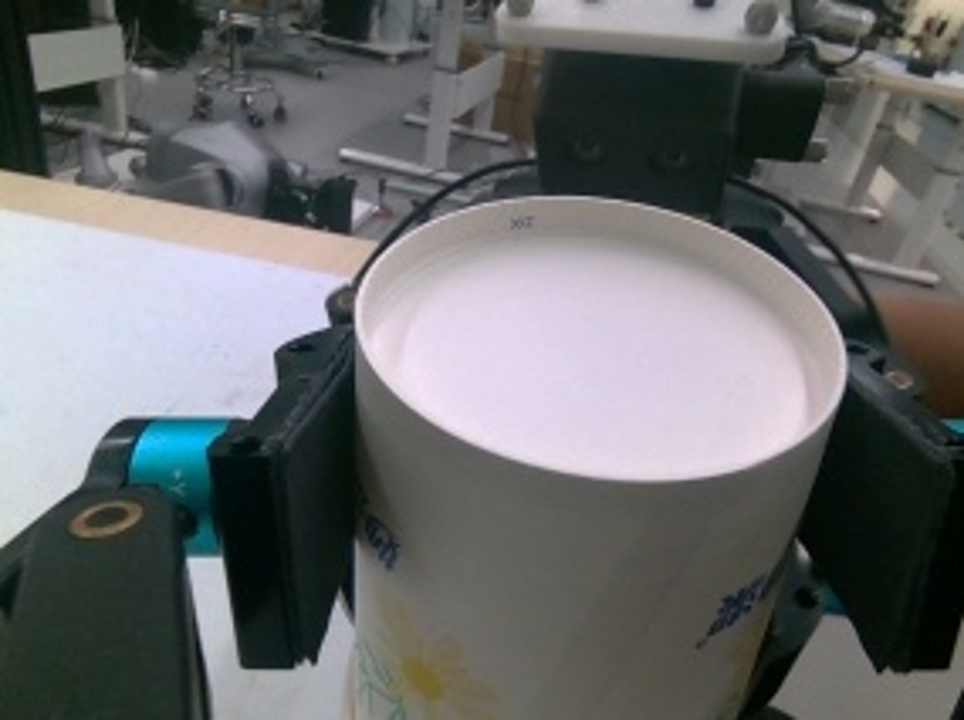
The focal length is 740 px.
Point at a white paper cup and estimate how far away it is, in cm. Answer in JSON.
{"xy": [600, 376], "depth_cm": 8.6}
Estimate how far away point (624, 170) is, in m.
0.155
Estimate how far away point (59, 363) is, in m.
0.376
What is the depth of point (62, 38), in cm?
208.9
